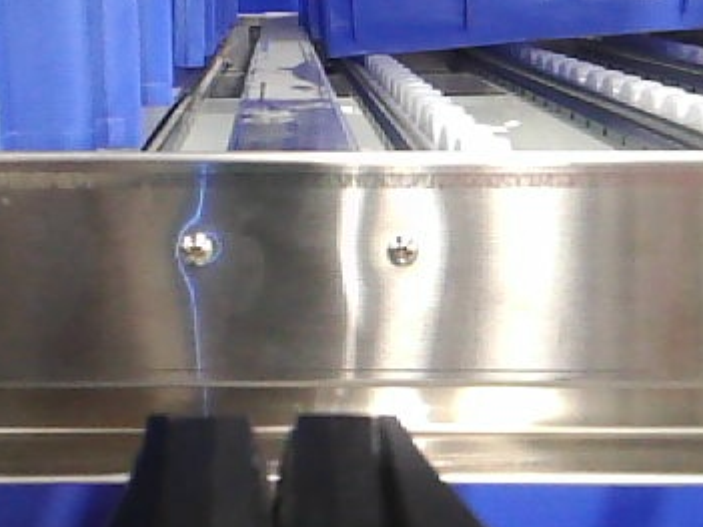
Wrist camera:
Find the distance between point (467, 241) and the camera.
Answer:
27.4 cm
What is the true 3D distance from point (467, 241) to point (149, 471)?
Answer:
18.4 cm
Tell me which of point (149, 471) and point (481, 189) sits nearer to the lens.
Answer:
Point (149, 471)
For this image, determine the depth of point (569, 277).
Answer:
27.8 cm
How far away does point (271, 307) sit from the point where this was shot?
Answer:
27.3 cm
